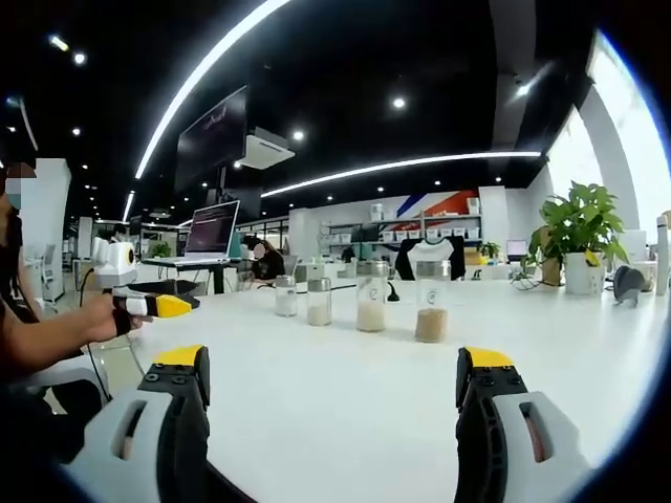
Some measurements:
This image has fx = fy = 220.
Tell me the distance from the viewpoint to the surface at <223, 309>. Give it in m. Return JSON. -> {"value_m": 0.486}
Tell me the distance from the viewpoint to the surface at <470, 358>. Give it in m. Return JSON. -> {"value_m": 0.086}
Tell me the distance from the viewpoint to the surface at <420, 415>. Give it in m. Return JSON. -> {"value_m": 0.130}
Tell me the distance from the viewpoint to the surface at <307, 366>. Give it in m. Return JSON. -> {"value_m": 0.234}
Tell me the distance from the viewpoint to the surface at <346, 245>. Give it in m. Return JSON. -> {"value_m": 5.688}
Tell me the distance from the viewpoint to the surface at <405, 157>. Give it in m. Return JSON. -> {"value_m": 4.050}
